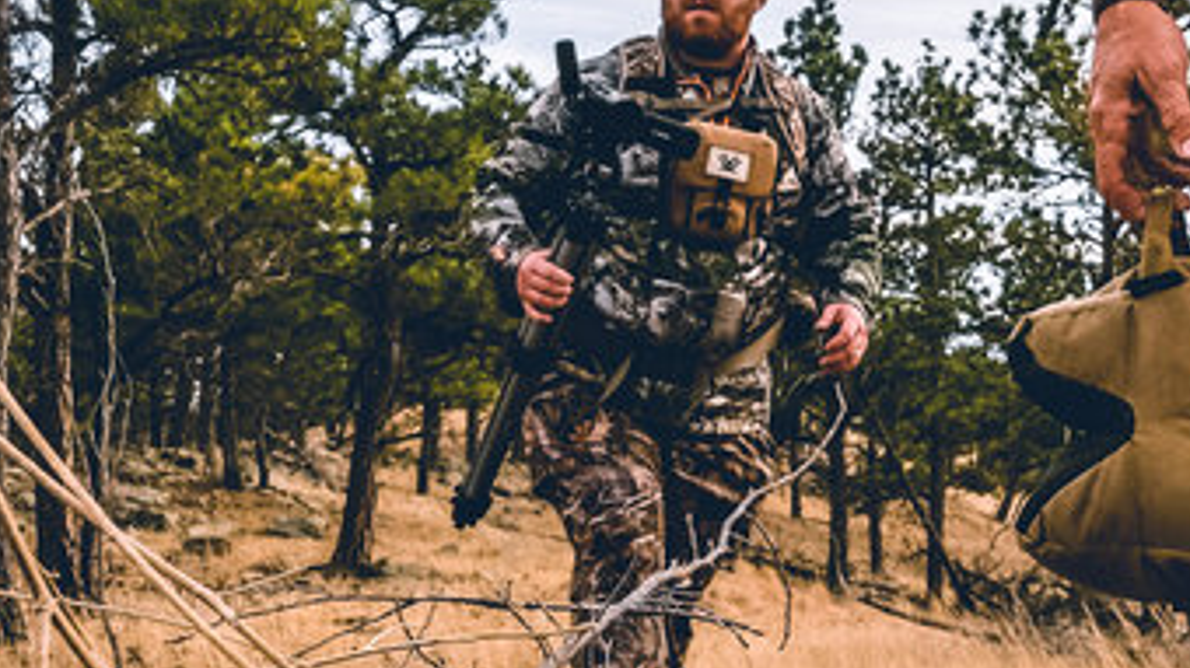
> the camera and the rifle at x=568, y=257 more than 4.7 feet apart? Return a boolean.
true
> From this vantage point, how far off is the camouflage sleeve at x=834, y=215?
about 11.0 feet
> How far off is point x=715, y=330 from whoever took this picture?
about 10.3 feet
